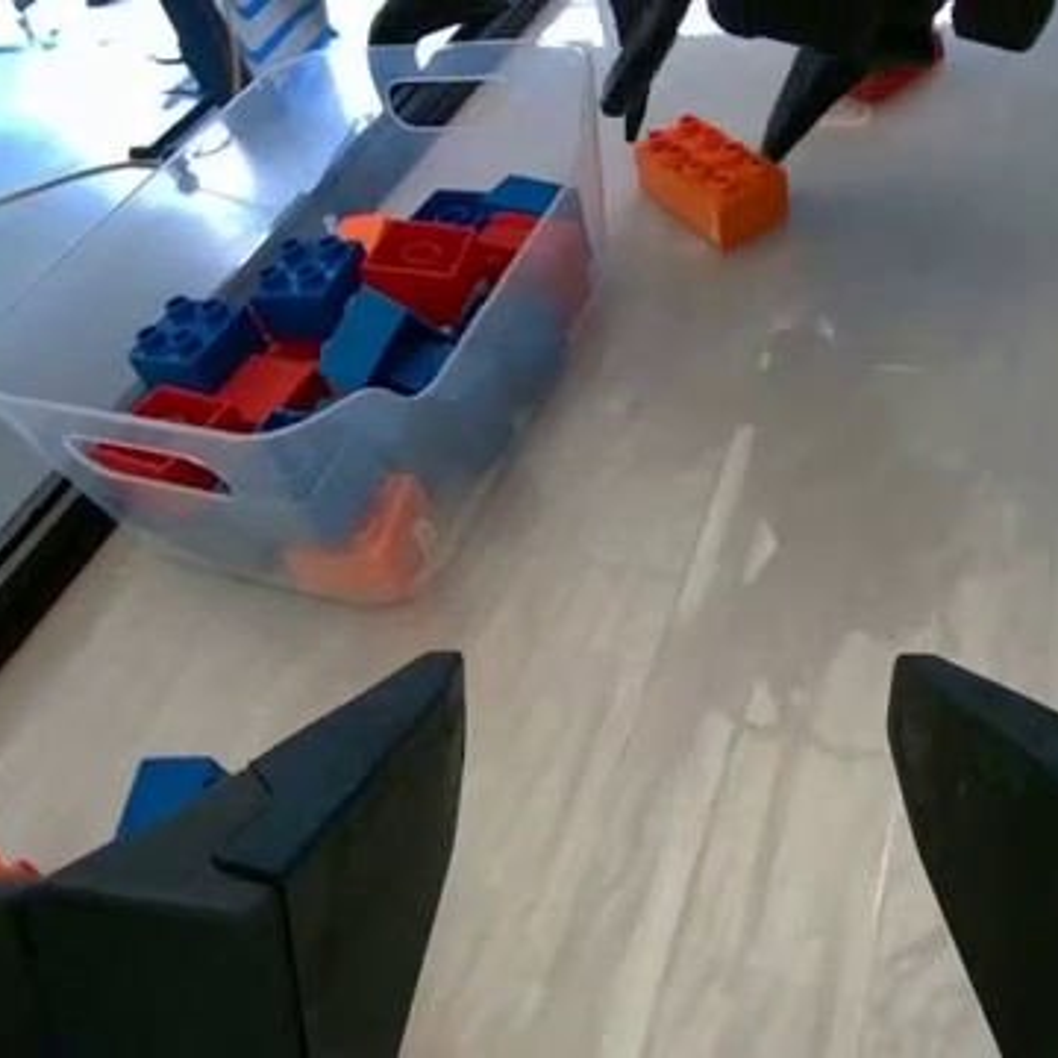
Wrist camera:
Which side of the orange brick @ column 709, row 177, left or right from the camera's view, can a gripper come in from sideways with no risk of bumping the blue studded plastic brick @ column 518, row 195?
Right
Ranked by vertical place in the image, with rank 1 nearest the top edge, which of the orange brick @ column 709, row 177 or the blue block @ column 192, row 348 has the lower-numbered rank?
The orange brick
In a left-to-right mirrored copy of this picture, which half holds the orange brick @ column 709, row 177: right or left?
Left
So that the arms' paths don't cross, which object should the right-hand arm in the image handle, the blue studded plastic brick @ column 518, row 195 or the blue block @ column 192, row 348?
The blue studded plastic brick
